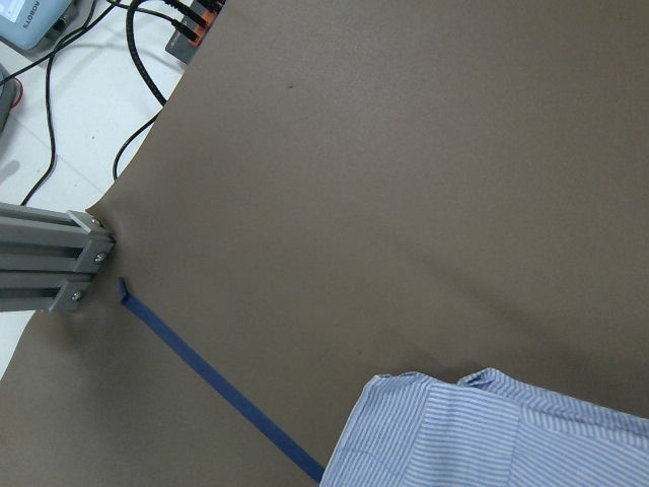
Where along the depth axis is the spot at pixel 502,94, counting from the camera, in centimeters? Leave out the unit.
26.6
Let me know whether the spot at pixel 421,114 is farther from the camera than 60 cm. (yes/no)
no
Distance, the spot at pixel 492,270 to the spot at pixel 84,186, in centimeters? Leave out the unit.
42.0
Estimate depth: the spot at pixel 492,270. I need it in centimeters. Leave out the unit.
25.9
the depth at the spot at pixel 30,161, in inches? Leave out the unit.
20.4
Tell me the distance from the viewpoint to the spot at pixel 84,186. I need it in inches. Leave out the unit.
19.2
